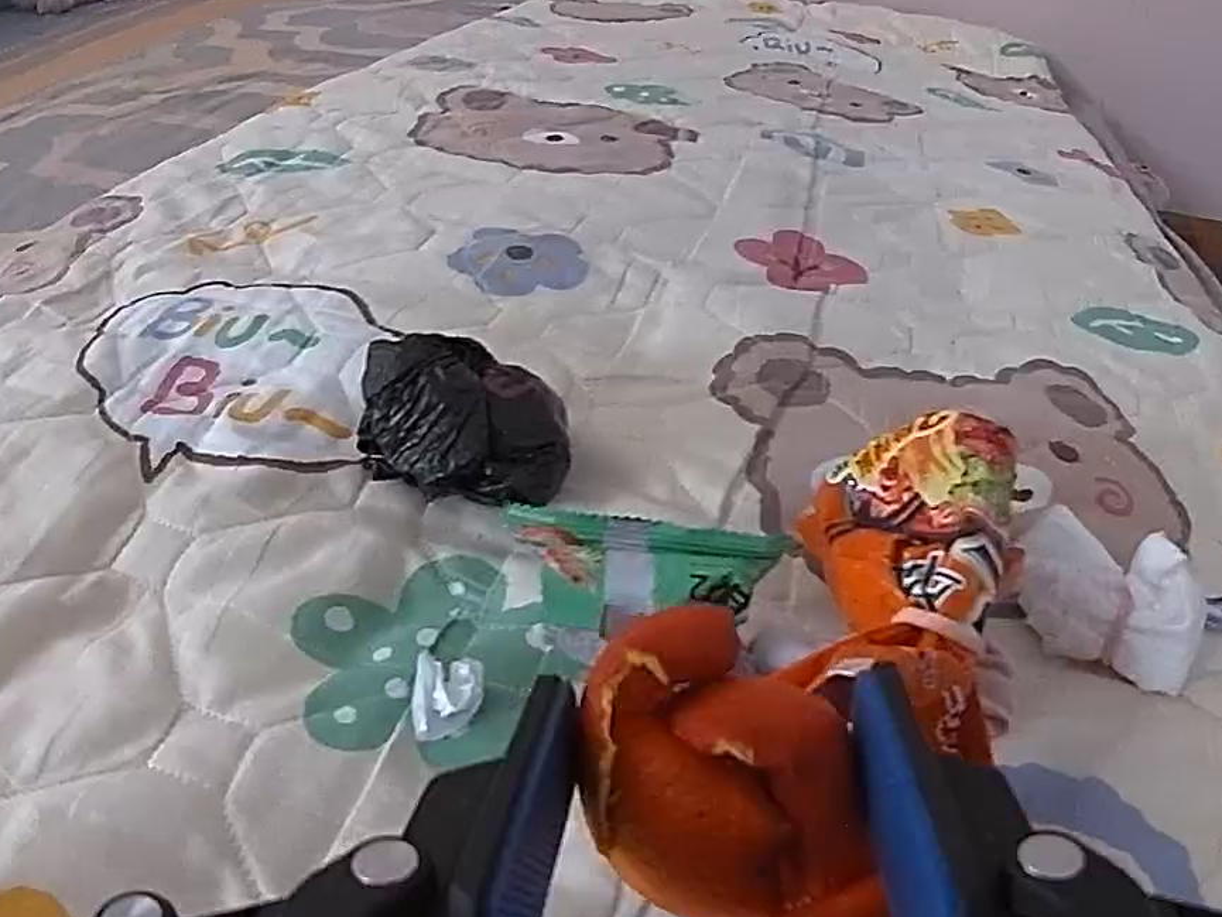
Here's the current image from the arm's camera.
[request] To slide the orange snack bag seen at <911, 526> away from the centre of the photo, which side of it should I push, right or left?
[reply] left
[request] Is pulling the white wad to the left in the photo a way to move it away from the green wrapper?
[reply] no
[request] A helper must lay a rope straight from the camera to one object. Which requires the longest rope, the orange peel or the green wrapper?
[reply] the green wrapper
[request] Compared with the spot now at the image centre, does the white wad slip out of the picture later or earlier when the camera turns right?
[reply] later
